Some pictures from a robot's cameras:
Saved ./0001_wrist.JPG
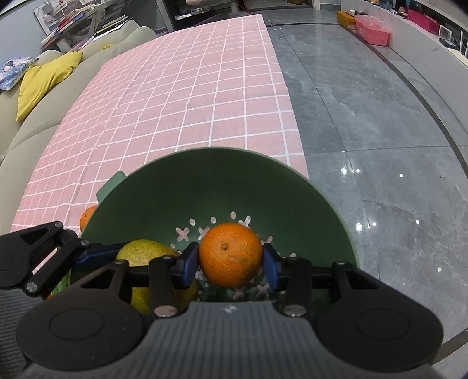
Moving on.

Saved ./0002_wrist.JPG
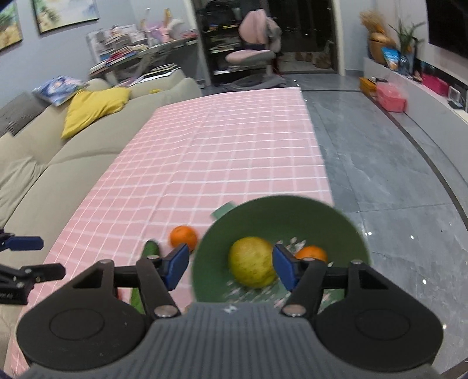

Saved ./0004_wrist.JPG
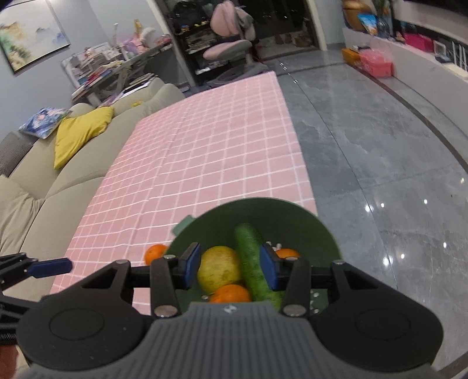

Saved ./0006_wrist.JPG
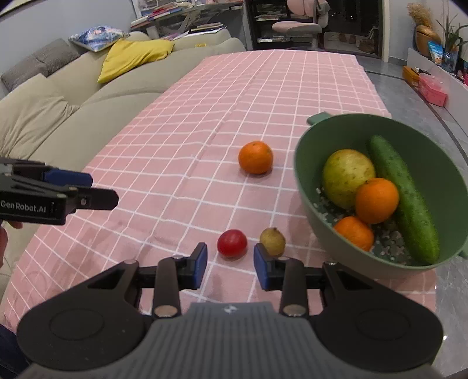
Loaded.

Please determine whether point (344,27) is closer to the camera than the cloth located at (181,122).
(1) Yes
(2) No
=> 2
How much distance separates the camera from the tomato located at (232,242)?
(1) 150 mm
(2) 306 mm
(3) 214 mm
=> 3
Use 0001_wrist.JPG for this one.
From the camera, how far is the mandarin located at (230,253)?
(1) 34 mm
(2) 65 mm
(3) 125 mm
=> 3
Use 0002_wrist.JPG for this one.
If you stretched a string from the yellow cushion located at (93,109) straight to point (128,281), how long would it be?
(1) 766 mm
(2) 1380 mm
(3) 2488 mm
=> 2
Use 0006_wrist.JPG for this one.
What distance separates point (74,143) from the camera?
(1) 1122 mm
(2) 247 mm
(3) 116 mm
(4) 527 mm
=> 4
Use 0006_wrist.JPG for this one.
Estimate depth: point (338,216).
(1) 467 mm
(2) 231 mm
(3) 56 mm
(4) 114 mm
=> 2
